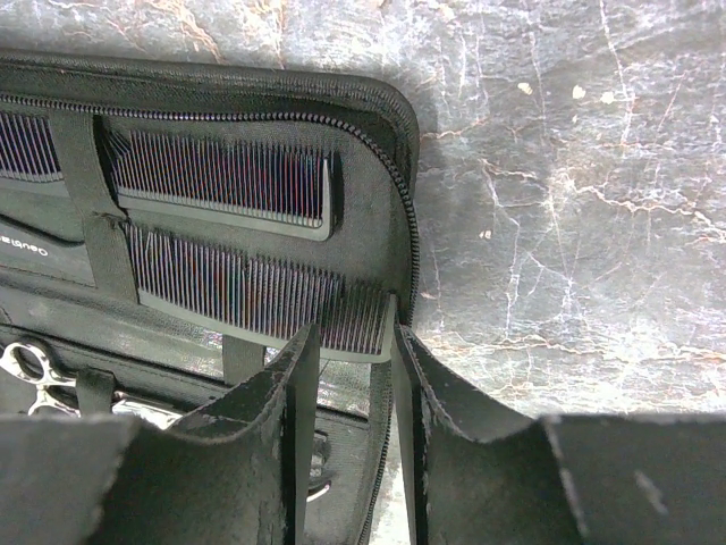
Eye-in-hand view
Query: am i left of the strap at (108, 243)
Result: No
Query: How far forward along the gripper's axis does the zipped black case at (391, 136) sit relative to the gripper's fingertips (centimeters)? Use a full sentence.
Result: Along the gripper's pointing direction, the zipped black case at (391, 136) lies ahead of the fingertips by 2.9 cm.
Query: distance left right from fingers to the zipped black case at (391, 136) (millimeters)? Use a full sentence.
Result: Lining my fingers up with the zipped black case at (391, 136) takes a sideways move of 11 mm right.
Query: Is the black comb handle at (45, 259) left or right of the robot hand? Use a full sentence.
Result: From the hand's current position, the black comb handle at (45, 259) is to the left.
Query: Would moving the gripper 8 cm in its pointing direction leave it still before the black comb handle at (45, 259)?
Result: No
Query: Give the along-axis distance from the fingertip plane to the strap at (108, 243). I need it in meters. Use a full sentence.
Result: The approach-axis offset between the TCP and the strap at (108, 243) is 0.036 m.
